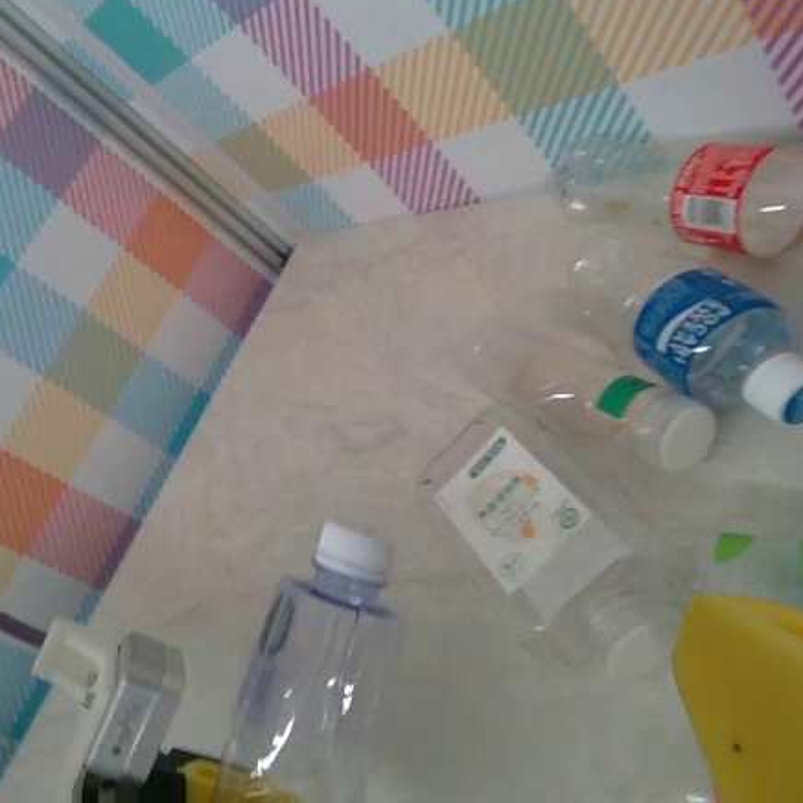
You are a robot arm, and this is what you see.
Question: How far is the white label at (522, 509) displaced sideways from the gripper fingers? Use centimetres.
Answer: right by 11.8 centimeters

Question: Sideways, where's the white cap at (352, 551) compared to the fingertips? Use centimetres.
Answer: right by 2.0 centimeters

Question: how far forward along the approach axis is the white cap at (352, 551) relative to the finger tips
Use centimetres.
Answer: about 17.6 centimeters

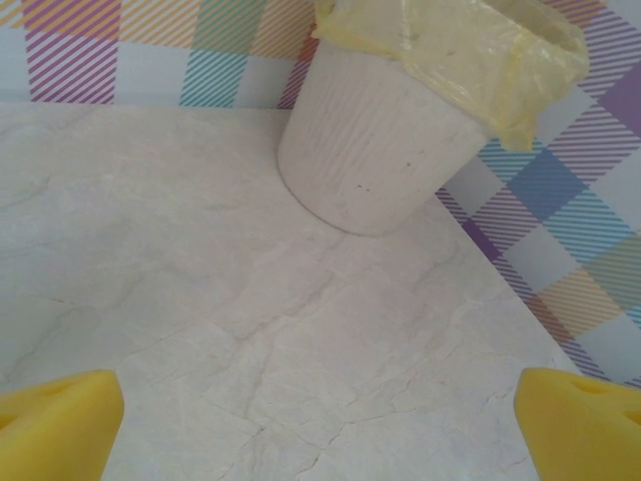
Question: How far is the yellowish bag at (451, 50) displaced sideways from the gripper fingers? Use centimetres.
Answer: right by 11.8 centimeters

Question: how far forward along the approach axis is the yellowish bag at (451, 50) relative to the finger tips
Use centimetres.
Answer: about 30.7 centimeters

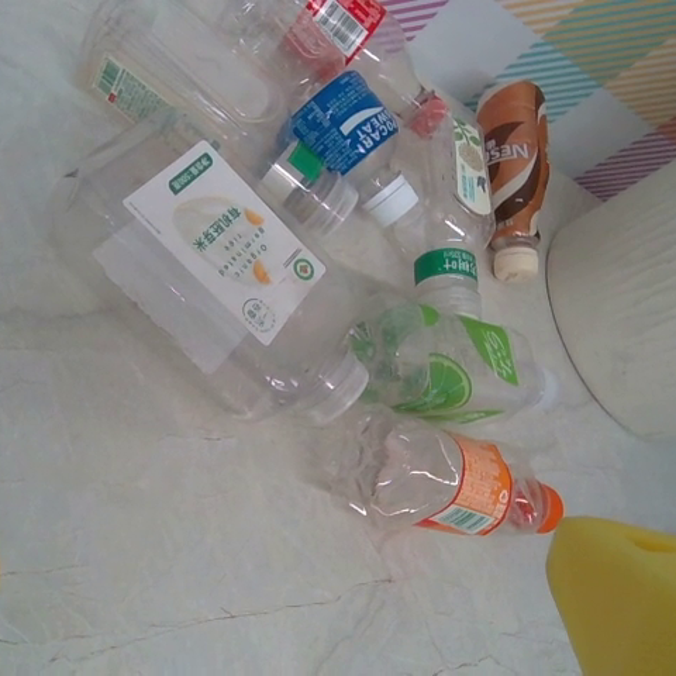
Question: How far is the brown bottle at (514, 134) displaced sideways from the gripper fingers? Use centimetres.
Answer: right by 19.8 centimeters

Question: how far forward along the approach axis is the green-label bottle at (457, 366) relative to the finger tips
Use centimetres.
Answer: about 18.9 centimeters

